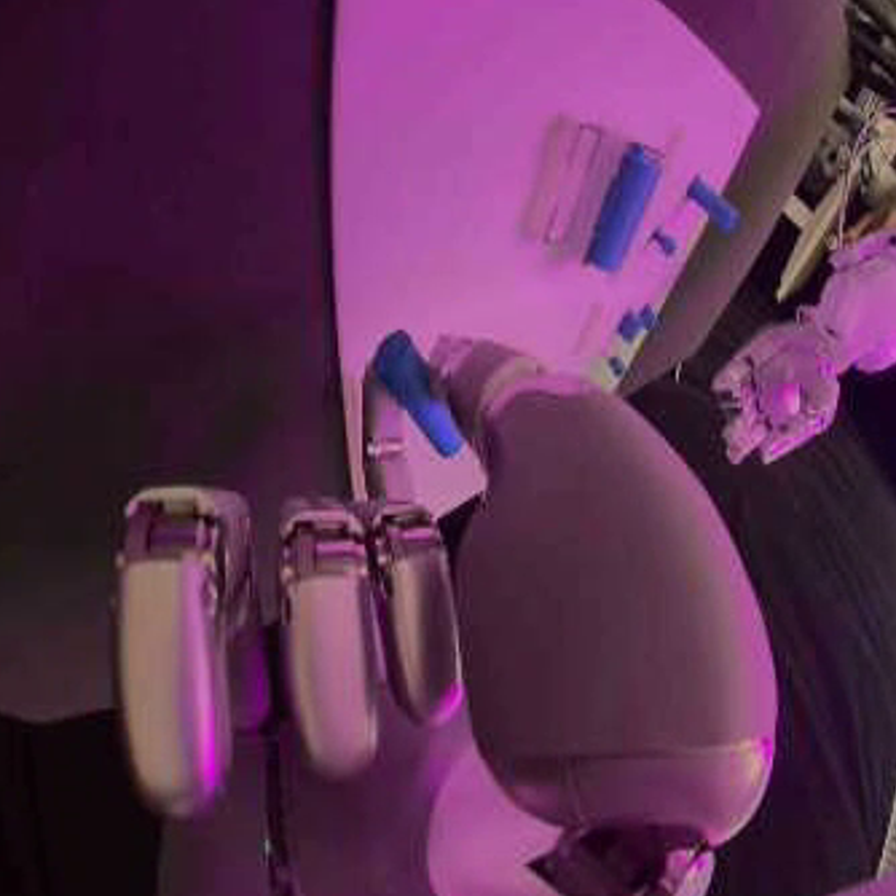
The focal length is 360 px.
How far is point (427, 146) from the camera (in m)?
0.123
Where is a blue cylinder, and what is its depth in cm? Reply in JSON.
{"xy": [634, 181], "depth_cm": 16.1}
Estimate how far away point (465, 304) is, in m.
0.199
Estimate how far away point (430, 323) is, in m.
0.193
